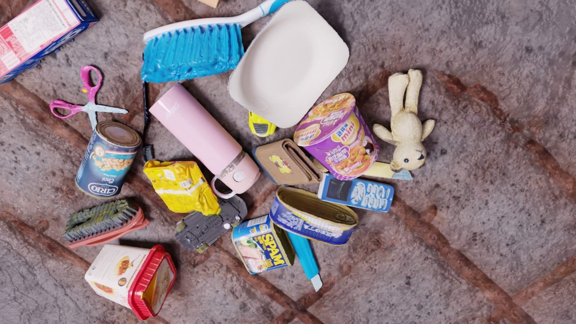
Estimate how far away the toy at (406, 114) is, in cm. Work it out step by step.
Edges: (391, 74), (418, 168)
Physical size ≈ 14.9 cm
Size in the image = √((418 − 391)² + (168 − 74)²) = 98 px
Focal length ≈ 410 px
Depth = focal length × physical size / size in the image = 410 × 14.9 / 98 = 62.3 cm
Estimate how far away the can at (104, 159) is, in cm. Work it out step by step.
Edges: (122, 123), (92, 196)
Physical size ≈ 13.2 cm
Size in the image = √((122 − 92)² + (196 − 123)²) = 79 px
Depth = focal length × physical size / size in the image = 410 × 13.2 / 79 = 68.5 cm
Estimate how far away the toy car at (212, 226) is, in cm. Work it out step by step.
Edges: (181, 244), (241, 198)
Physical size ≈ 13.7 cm
Size in the image = √((241 − 181)² + (244 − 198)²) = 76 px
Depth = focal length × physical size / size in the image = 410 × 13.7 / 76 = 73.9 cm
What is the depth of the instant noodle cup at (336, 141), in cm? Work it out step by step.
Edges: (310, 110), (373, 163)
Physical size ≈ 12.7 cm
Size in the image = √((373 − 310)² + (163 − 110)²) = 82 px
Depth = focal length × physical size / size in the image = 410 × 12.7 / 82 = 63.5 cm
